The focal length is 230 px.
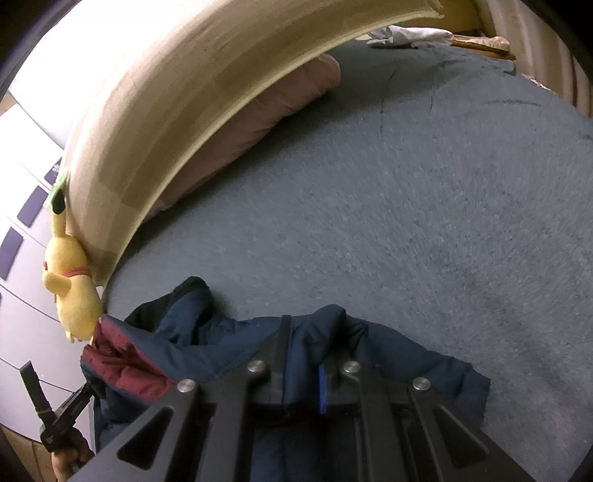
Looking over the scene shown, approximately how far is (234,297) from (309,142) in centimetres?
23.9

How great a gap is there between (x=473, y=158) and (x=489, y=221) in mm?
80

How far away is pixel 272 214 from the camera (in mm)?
260

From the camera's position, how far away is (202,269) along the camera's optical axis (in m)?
0.277

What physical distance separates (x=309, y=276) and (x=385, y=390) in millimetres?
135

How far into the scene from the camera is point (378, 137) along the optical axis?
23.9 centimetres

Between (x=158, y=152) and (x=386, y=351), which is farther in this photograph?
(x=158, y=152)

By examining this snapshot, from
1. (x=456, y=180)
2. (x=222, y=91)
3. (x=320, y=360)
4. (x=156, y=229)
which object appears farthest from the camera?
(x=156, y=229)

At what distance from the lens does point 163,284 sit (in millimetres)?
313

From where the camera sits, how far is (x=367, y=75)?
348mm

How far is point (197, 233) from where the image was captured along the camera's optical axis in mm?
326

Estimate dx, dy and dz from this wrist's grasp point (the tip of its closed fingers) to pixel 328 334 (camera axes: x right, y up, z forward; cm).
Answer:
(1.2, 0.3, -3.2)

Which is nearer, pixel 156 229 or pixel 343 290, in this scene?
pixel 343 290

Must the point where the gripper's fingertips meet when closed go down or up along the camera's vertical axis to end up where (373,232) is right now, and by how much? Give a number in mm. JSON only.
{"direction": "up", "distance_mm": 60}

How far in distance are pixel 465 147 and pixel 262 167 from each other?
0.283m

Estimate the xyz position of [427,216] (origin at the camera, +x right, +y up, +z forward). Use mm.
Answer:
(107, 36, 164)

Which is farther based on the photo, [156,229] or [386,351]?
[156,229]

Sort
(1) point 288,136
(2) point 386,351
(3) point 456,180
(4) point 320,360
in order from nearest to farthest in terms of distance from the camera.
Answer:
(4) point 320,360 < (2) point 386,351 < (3) point 456,180 < (1) point 288,136

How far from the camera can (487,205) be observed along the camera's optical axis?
5.38 inches

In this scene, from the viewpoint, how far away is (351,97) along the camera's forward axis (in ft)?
1.060

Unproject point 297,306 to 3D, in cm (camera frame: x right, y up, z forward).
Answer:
(-0.1, -3.9, 18.8)

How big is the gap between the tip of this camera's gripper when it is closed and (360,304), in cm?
5.6

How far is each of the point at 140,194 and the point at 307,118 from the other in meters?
0.362

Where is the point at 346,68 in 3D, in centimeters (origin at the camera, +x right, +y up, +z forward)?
(12.4, 49.4, 42.0)

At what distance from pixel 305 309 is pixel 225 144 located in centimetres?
33.9

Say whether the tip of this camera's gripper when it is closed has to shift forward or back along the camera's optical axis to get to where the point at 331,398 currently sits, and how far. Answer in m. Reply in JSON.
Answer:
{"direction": "back", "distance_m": 0.062}

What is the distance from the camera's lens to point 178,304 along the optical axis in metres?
0.200
